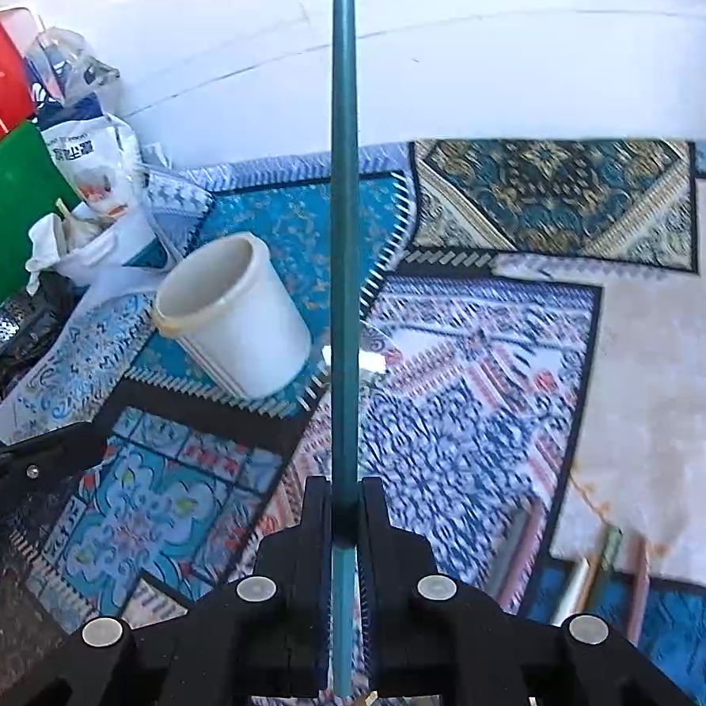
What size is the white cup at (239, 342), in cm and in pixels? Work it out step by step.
Actual span ≈ 12.2 cm
Edge pixels: (194, 251), (266, 395)
Span in pixels = √((266 − 194)² + (395 − 251)²) = 161 px
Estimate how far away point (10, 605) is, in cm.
32.8
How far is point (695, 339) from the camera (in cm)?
25.1
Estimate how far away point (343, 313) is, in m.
0.108
